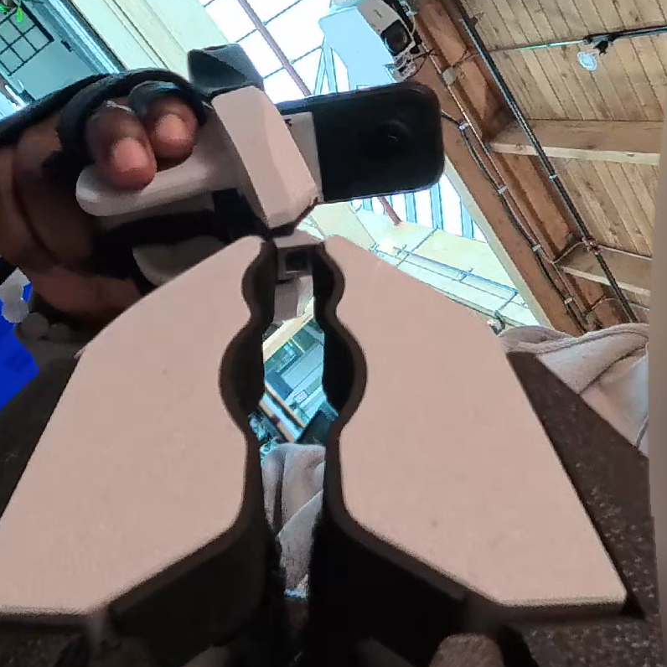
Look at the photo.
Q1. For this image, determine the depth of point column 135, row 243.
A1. roughly 8.1 inches

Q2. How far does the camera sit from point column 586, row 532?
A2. roughly 2.9 inches

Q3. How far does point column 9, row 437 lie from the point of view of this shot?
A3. roughly 3.2 inches

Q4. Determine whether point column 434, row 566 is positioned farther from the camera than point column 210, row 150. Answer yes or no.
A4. no

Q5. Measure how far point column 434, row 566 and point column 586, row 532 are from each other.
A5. roughly 0.7 inches

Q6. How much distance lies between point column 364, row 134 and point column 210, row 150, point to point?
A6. roughly 4.6 inches

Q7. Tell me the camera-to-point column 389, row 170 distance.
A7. roughly 10.9 inches

